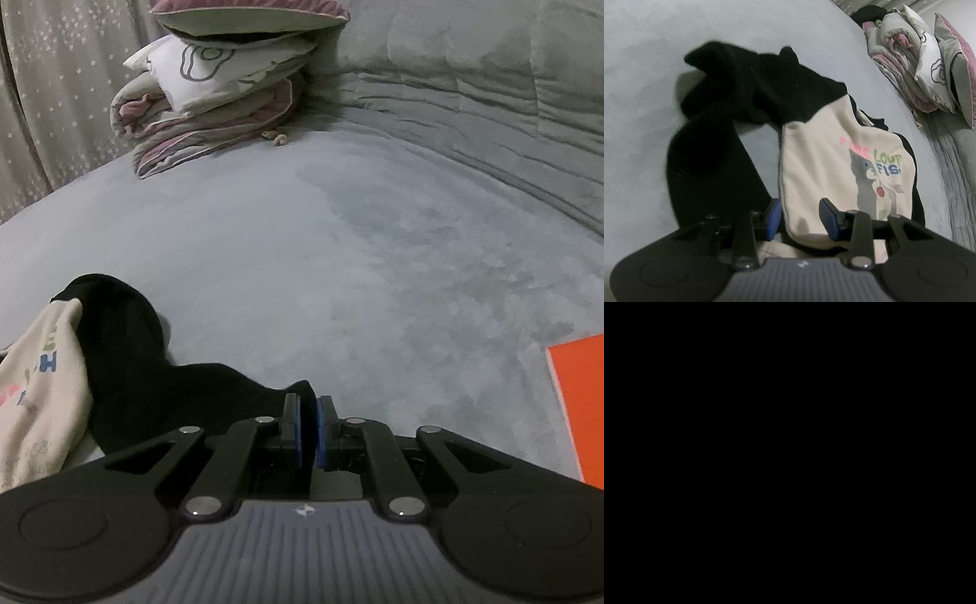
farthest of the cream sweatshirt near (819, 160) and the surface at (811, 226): The cream sweatshirt near (819, 160).
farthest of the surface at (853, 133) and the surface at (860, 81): The surface at (860, 81).
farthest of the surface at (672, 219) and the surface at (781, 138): The surface at (781, 138).
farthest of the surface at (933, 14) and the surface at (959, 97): The surface at (933, 14).
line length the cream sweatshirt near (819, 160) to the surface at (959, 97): 36.8 in.
